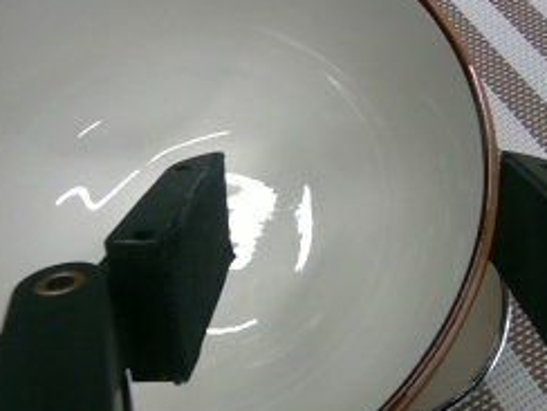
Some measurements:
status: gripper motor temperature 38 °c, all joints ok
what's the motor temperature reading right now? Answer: the gripper motor is at 38 °c.
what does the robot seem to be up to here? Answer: it looks like the gripper is reaching in to grab the bowl by its rim, though it isn't holding it yet.
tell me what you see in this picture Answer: a dark gripper is over a shiny pale bowl with a brown rim, with light reflecting off the inside and a striped woven surface beneath.
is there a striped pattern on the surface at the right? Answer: yes, it's striped
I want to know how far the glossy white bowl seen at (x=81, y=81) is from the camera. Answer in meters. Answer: 0.145
